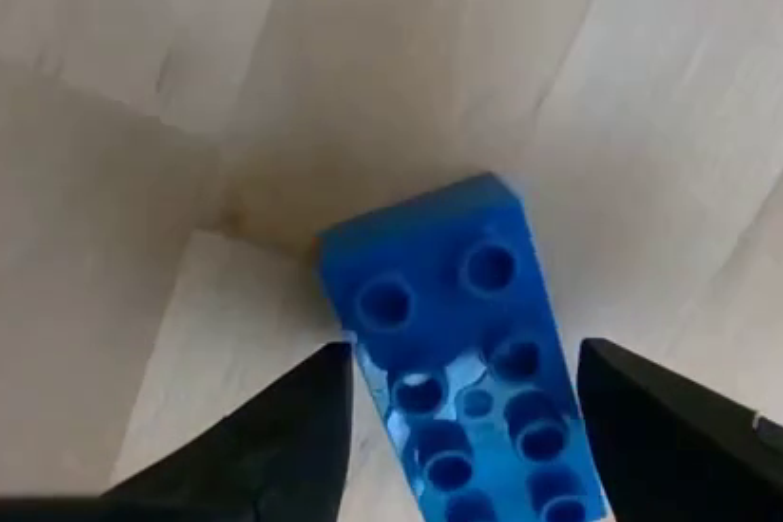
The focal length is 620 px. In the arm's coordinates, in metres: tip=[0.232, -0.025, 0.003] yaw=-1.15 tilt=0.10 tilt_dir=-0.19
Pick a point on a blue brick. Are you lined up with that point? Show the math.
Blue brick: at (464, 390)
Where the gripper would land: (461, 382)
Error right in the image ≈ 0.000 m
Error up in the image ≈ 0.001 m
Image right, in the arm's axes = (cos(yaw), sin(yaw)) = (cos(-1.15), sin(-1.15)) = (0.408, -0.913)
Image up, in the arm's axes = (-sin(yaw), cos(yaw)) = (0.913, 0.408)
Move = error right × image right + error up × image up = 0.000 × (0.408, -0.913) + 0.001 × (0.913, 0.408) = (0.001, 0.000) m
New position = tip + move = (0.232, -0.025) + (0.001, 0.000) = (0.233, -0.025) m
Distance to move = √(0.001² + 0.000²) = 0.001 m
Lined up (within 0.02 m)? 0.001 < 0.02, so yes
